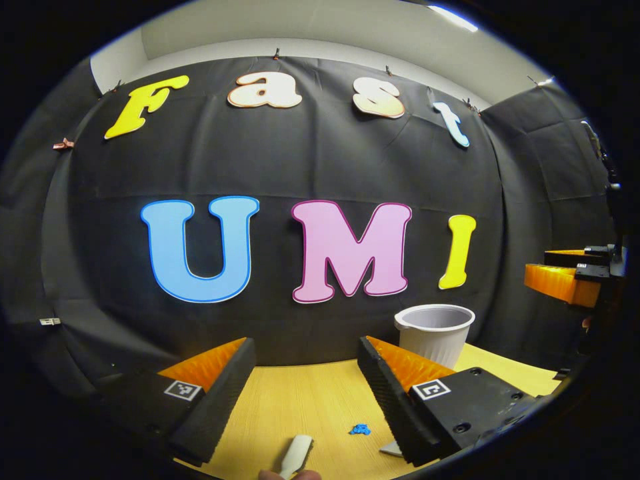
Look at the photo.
[request] Could you check if the surface at (171,371) is closer to the camera than 3 cm?
[reply] No
[request] distance camera the surface at (438,265)
I need it in centimeters.
[reply] 62.0
[request] Compare the depth of the surface at (460,261) and the surface at (199,122). Which is farther?
[reply] surface at (460,261)
[request] camera to the surface at (219,171) distance pls
I need it in centimeters.
[reply] 47.7
[request] How far is the surface at (207,245) from where the picture was taken (centimeters)?
[reply] 48.0
[request] At what distance from the camera does the surface at (307,242) appear (centimeters)?
[reply] 54.2
[request] If I drew a straight line from the surface at (307,242) to the surface at (171,371), how long would it be (centimeters)?
[reply] 48.1
